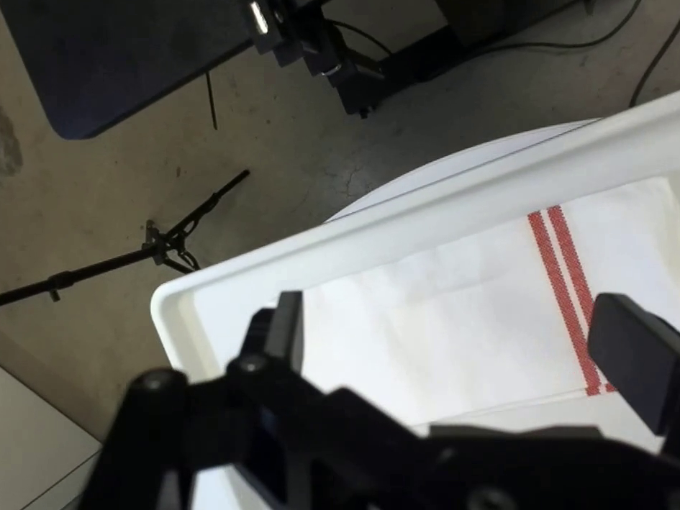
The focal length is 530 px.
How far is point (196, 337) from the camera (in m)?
0.531
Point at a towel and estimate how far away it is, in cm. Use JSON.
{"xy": [448, 331], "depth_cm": 45.0}
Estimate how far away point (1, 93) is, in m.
1.487
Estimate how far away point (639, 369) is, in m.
0.135
